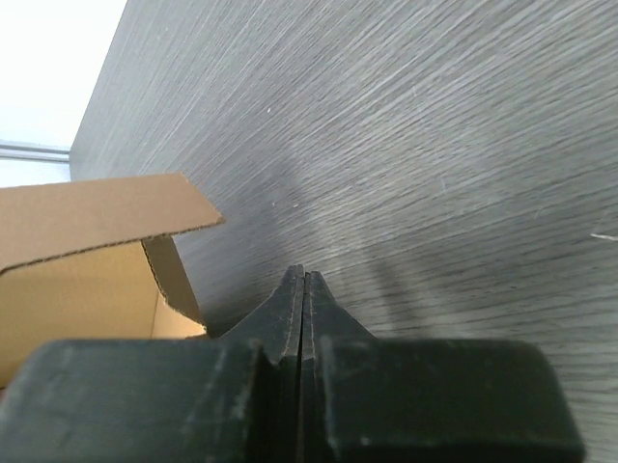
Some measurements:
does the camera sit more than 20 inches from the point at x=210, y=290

No.

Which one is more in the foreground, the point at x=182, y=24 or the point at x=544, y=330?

point at x=544, y=330

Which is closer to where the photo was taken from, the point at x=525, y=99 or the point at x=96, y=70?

point at x=525, y=99

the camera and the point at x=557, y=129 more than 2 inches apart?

Yes.

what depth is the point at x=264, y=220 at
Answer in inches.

9.4

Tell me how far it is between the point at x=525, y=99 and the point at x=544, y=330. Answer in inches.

2.9

